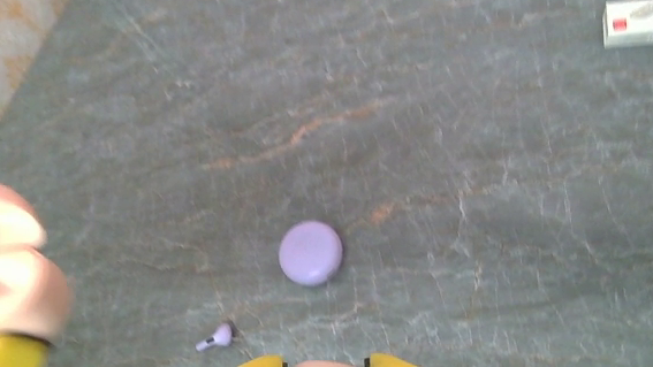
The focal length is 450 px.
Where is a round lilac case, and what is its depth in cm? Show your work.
Position in the image: (310, 252)
Endpoints: (287, 276), (333, 230)
Span in the image = √((333 - 287)² + (276 - 230)²) = 65 px
Real span ≈ 4.9 cm
Distance = focal length × real span / span in the image = 450 × 4.9 / 65 = 33.9 cm
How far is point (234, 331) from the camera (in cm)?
35.0
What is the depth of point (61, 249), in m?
0.45
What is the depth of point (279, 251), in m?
0.36
